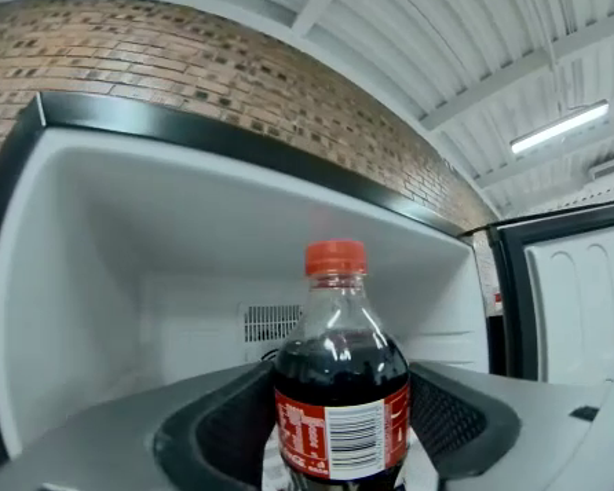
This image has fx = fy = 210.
further back: the point at x=253, y=351 or the cola bottle at pixel x=340, y=392	point at x=253, y=351
the point at x=361, y=112 range from camera (inches)	40.7
depth reading for the point at x=219, y=341 (inches)	9.5
depth reading for the point at x=449, y=211 (inches)	57.1
line length the cola bottle at pixel x=340, y=392 to the point at x=361, y=112 (inches)	50.7
